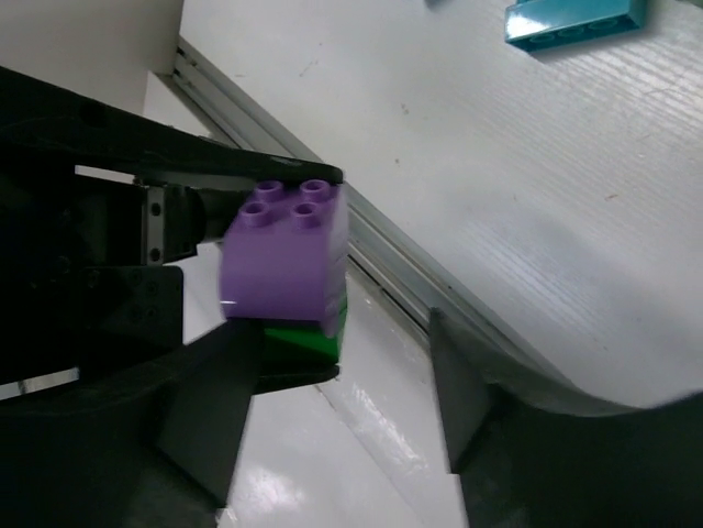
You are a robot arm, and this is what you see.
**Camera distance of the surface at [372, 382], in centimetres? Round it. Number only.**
41

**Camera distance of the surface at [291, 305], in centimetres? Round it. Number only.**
13

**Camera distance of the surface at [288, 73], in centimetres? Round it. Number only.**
43

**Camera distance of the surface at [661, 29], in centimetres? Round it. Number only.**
22

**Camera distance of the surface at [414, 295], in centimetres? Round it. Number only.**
37

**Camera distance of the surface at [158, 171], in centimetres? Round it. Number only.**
14

